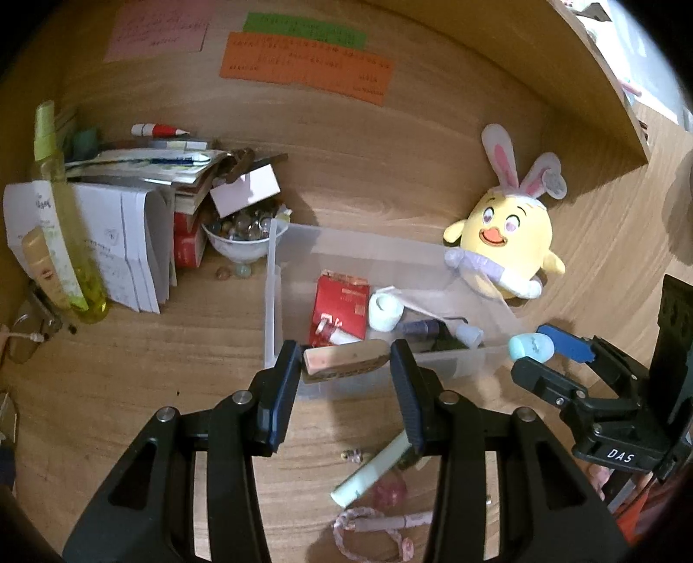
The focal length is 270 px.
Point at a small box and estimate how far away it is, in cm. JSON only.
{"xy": [342, 296], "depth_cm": 27.4}
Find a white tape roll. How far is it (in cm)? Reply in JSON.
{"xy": [386, 309], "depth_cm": 29.0}
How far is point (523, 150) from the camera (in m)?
0.358
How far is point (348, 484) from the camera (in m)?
0.149
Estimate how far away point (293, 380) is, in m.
0.093
